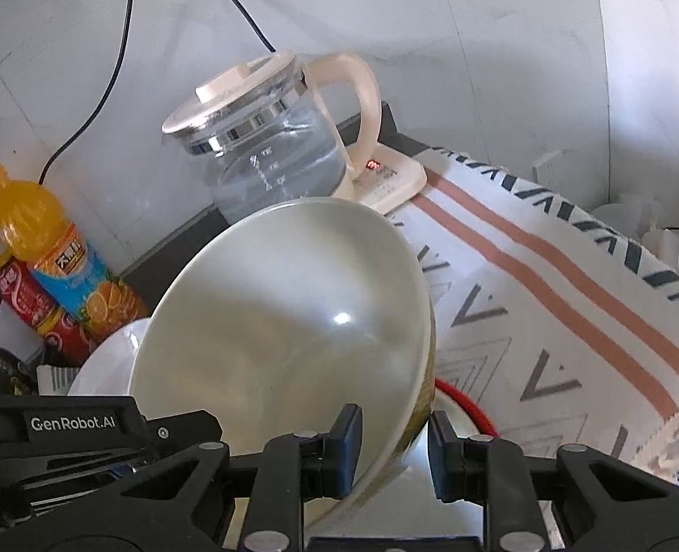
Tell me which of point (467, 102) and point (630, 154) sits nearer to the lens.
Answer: point (467, 102)
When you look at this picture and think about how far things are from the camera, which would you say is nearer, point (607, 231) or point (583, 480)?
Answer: point (583, 480)
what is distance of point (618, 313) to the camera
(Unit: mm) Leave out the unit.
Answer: 274
